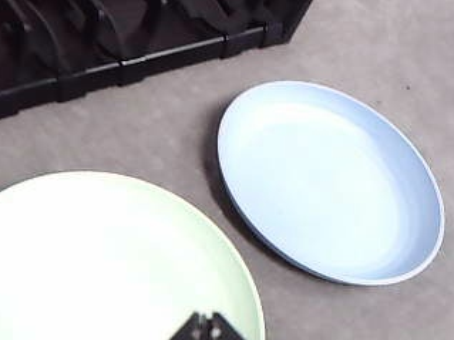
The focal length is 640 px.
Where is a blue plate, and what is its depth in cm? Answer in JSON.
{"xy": [332, 182], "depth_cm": 54.3}
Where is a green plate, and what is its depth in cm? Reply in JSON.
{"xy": [90, 305], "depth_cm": 40.1}
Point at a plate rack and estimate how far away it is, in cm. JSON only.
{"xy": [46, 6], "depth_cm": 52.4}
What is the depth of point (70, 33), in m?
0.507
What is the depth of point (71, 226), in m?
0.423
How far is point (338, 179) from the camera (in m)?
0.547
